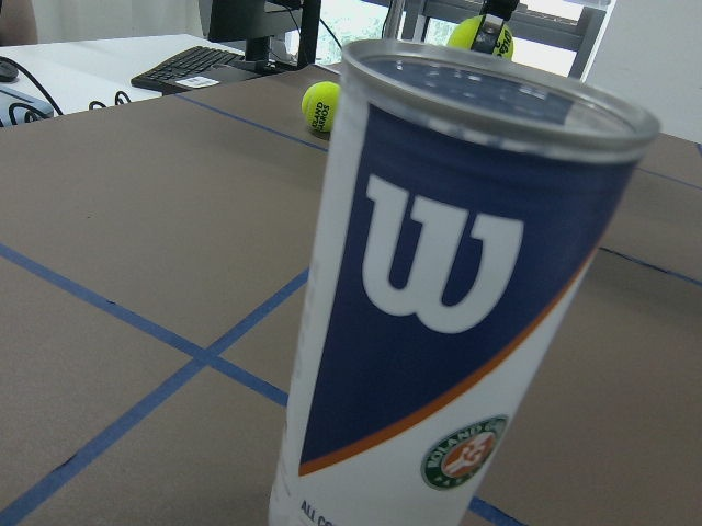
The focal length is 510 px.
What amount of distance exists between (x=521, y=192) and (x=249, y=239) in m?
0.371

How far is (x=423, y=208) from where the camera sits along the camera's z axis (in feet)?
0.347

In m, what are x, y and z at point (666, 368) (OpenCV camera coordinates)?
(0.248, 0.082, 0.400)

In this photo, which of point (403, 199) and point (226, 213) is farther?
point (226, 213)

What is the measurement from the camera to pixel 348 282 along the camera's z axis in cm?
12.7

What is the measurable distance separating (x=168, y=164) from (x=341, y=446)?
0.469 metres

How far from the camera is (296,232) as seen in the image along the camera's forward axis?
47.4 cm

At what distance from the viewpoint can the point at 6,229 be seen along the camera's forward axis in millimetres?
396

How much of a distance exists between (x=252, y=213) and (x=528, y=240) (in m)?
0.410

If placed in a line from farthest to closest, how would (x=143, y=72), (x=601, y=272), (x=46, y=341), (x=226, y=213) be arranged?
(x=143, y=72)
(x=601, y=272)
(x=226, y=213)
(x=46, y=341)

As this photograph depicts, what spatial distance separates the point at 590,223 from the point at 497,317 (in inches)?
1.12

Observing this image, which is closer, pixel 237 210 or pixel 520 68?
pixel 520 68

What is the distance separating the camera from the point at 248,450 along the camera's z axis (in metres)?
0.268

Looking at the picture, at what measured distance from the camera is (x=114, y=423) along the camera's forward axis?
268 mm

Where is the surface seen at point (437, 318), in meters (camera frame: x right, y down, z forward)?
(0.020, 0.012, 0.118)

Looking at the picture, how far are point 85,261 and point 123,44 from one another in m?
1.240

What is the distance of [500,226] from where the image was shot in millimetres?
103

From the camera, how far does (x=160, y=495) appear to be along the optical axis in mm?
239

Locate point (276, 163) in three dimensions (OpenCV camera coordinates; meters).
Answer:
(-0.088, -0.120, 0.603)

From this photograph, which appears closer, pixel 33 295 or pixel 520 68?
pixel 520 68

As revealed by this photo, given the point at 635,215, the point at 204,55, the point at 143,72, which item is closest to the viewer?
the point at 635,215

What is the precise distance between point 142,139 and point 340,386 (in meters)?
0.542

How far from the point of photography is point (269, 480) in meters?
0.257
